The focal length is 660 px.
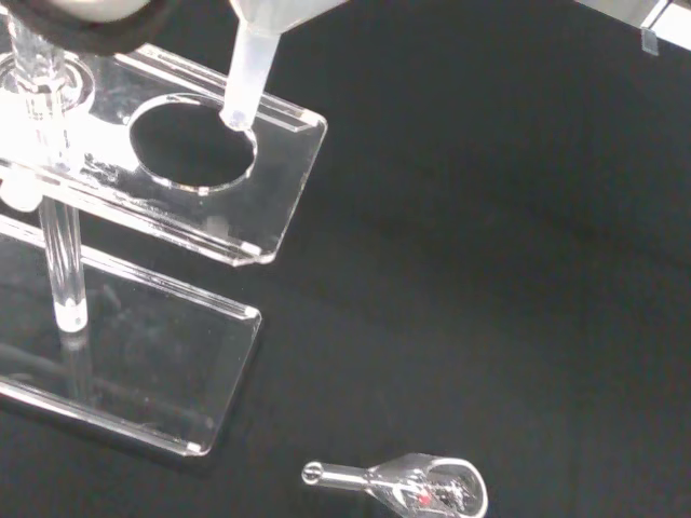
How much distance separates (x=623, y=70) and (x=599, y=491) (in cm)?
46.2

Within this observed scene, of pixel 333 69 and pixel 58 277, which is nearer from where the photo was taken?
pixel 58 277

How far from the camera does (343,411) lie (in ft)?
1.320

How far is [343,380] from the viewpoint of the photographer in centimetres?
41.3

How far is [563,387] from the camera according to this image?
18.00 inches

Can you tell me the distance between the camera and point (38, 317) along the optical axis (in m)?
0.381

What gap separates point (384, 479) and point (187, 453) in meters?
0.111

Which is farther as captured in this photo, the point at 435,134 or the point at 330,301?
the point at 435,134

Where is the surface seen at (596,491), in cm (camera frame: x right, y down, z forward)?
(15.7, 14.7, 42.1)

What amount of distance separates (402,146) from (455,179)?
0.052 m

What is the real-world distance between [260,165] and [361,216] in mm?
248

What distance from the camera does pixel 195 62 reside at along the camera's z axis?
1.752ft

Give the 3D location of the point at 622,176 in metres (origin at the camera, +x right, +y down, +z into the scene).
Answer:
(0.248, -0.076, 0.602)

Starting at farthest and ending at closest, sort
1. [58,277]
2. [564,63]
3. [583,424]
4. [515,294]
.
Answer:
[564,63]
[515,294]
[583,424]
[58,277]

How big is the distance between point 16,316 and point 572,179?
44.7 centimetres

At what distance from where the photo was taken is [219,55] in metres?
0.544

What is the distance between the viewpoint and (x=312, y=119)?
0.269 metres

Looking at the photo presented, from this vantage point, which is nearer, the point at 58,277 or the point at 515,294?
the point at 58,277

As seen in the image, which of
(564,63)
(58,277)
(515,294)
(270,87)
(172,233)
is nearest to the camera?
(172,233)

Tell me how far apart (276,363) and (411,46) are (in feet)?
1.166

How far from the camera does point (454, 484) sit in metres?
0.384

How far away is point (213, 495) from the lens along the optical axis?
0.355 m

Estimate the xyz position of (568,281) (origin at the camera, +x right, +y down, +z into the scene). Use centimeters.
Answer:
(17.0, 1.6, 51.3)
